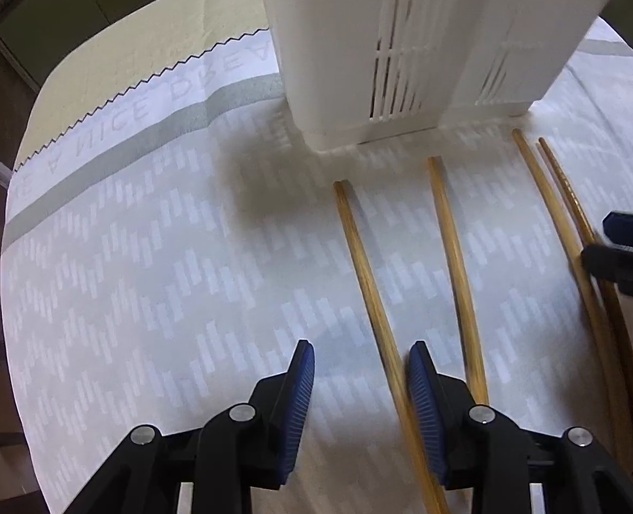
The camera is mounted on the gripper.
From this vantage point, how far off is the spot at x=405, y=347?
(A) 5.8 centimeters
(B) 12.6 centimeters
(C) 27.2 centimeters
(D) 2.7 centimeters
B
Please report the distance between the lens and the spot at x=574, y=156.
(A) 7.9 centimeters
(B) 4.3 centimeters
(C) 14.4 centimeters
C
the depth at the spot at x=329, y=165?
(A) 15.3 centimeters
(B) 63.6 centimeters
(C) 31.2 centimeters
A
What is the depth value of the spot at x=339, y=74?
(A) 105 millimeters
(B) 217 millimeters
A
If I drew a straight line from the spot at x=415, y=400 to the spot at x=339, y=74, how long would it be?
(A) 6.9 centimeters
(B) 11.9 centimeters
B
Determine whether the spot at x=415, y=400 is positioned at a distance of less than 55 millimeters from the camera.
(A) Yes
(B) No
B
